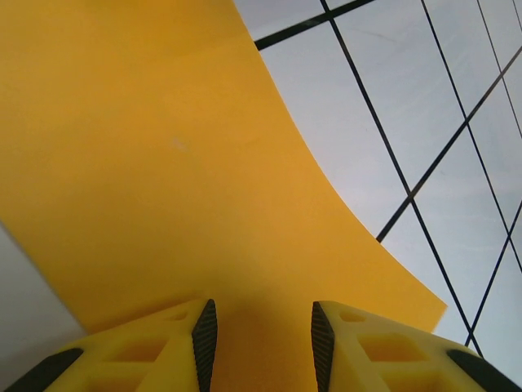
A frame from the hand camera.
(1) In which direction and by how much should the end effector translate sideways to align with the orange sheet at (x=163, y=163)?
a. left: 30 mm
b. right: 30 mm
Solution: a
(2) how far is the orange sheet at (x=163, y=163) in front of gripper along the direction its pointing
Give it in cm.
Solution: 2.1 cm
